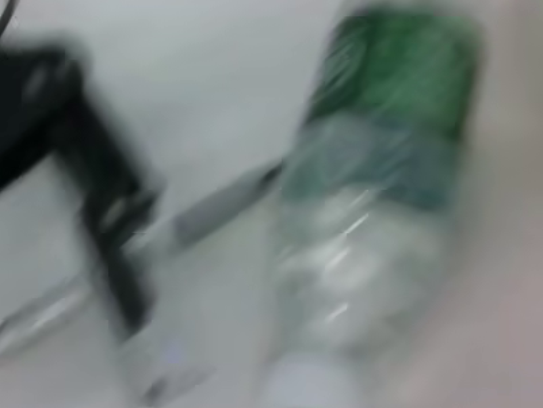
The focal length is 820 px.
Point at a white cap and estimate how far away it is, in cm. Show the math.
Pixel: (312, 397)
Edges: (260, 403), (366, 403)
Apparent span = 366 - 260 = 106 px
Actual span ≈ 3.1 cm
Depth = focal length * actual span / apparent span = 820 * 3.1 / 106 = 24.0 cm
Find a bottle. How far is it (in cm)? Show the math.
Pixel: (366, 187)
Edges: (278, 192), (450, 219)
Apparent span = sqrt((450 - 278)^2 + (219 - 192)^2) = 174 px
Actual span ≈ 5.6 cm
Depth = focal length * actual span / apparent span = 820 * 5.6 / 174 = 26.4 cm
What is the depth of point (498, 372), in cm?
27.0
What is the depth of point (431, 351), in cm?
28.0
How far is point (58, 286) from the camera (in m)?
0.340
